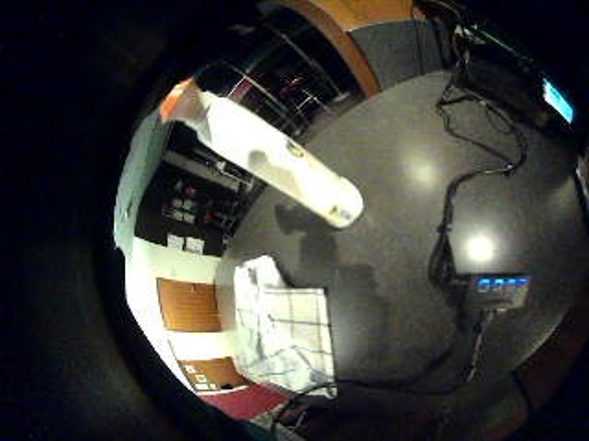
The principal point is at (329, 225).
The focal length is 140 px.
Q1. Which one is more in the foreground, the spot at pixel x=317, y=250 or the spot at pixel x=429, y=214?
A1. the spot at pixel x=429, y=214

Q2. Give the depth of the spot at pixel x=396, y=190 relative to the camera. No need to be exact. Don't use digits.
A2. twenty centimetres

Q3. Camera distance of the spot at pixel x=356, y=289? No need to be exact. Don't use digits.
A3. twenty centimetres

